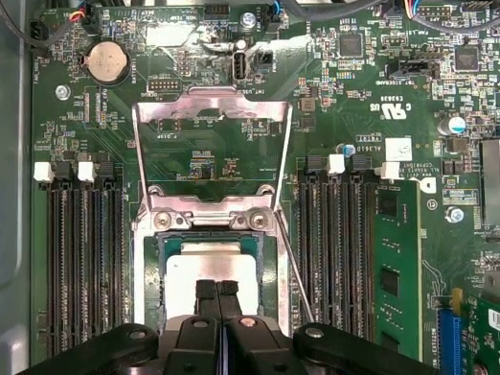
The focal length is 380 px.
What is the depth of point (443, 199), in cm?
18.7
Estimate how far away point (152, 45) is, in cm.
19.4
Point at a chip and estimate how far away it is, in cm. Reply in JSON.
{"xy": [467, 54], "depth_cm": 18.9}
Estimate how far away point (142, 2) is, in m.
0.208
